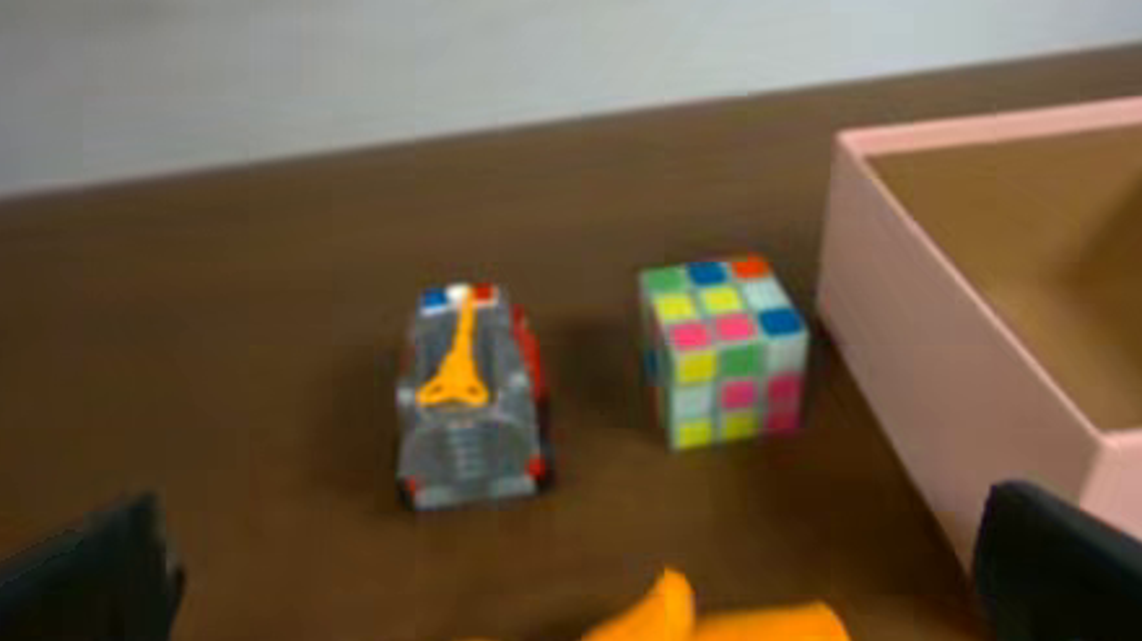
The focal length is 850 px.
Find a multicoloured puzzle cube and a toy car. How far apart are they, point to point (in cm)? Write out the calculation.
Multicoloured puzzle cube: at (722, 320), depth ≈ 34.6 cm
Toy car: at (473, 442), depth ≈ 30.5 cm
Gap across the image ≈ 10.5 cm
Depth gap = 34.6 - 30.5 = 4.1 cm
Total distance = √(gap across the image² + depth gap²) = √(10.5² + 4.1²) = 11.3 cm
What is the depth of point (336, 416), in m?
0.39
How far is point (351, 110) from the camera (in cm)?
61.2
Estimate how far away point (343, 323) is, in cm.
45.2
